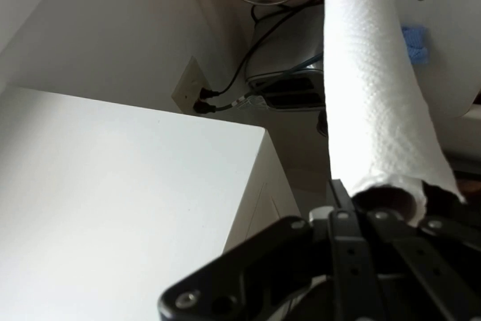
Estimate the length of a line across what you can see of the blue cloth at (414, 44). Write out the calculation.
True span ≈ 7.7 cm
Opposite edges: (413, 27), (417, 63)
Apparent span = √((417 - 413)² + (63 - 27)²) = 36 px
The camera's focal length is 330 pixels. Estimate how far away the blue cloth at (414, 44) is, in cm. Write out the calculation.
Distance = focal length × true span / apparent span = 330 × 7.7 / 36 = 70.6 cm
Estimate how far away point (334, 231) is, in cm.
11.3
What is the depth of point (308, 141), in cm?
126.5
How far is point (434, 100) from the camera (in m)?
0.904
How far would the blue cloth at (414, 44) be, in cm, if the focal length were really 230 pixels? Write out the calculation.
Distance = focal length × true span / apparent span = 230 × 7.7 / 36 = 49.2 cm
